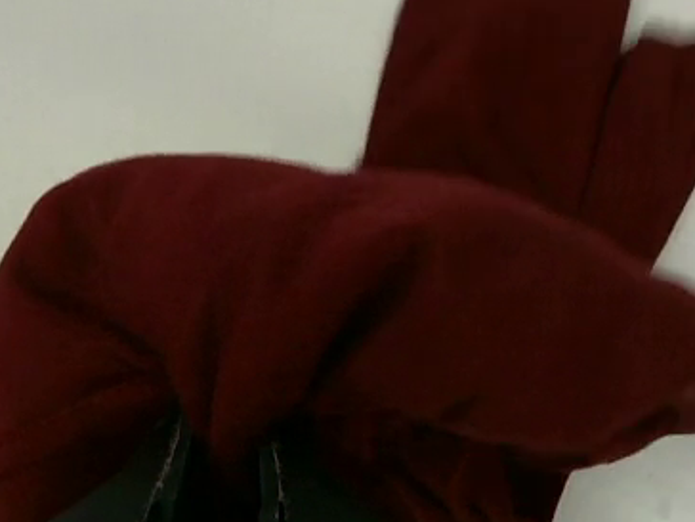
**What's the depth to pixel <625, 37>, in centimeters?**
43 cm.

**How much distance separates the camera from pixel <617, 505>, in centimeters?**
36 cm.

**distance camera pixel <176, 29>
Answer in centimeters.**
48 cm.

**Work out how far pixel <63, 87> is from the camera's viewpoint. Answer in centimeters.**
49 cm.

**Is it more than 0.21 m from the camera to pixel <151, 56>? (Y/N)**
Y.

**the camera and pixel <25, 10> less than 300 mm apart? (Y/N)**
N.

